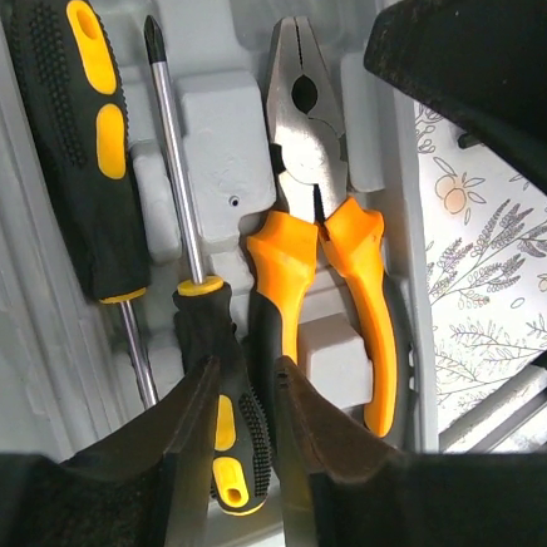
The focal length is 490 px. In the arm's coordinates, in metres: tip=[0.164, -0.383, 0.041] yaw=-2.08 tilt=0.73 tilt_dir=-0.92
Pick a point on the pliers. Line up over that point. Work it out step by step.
Pliers: pixel (316, 208)
Going straight down, the gripper lands at: (235, 355)
Offset right in the picture ≈ 0.029 m
Offset up in the picture ≈ 0.046 m
Picture right, in the arm's axes = (cos(yaw), sin(yaw)) = (cos(-2.08), sin(-2.08)) = (-0.487, -0.873)
Picture up, in the arm's axes = (-sin(yaw), cos(yaw)) = (0.873, -0.487)
Move = offset right × picture right + offset up × picture up = 0.029 × (-0.487, -0.873) + 0.046 × (0.873, -0.487) = (0.026, -0.048) m
Target = tip + move = (0.164, -0.383) + (0.026, -0.048) = (0.190, -0.431) m
Distance to move = √(0.026² + (-0.048)²) = 0.055 m
Lined up before the move (within 0.02 m)? 0.055 ≥ 0.02, so no
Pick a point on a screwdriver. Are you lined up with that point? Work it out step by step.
Screwdriver: pixel (68, 74)
Going straight down, the gripper lands at: (235, 355)
Offset right in the picture ≈ -0.044 m
Offset up in the picture ≈ 0.079 m
Picture right, in the arm's axes = (cos(yaw), sin(yaw)) = (cos(-2.08), sin(-2.08)) = (-0.487, -0.873)
Picture up, in the arm's axes = (-sin(yaw), cos(yaw)) = (0.873, -0.487)
Move = offset right × picture right + offset up × picture up = -0.044 × (-0.487, -0.873) + 0.079 × (0.873, -0.487) = (0.090, 0.000) m
Target = tip + move = (0.164, -0.383) + (0.090, 0.000) = (0.254, -0.383) m
Distance to move = √(0.090² + 0.000²) = 0.090 m
Lined up (within 0.02 m)? 0.090 ≥ 0.02, so no
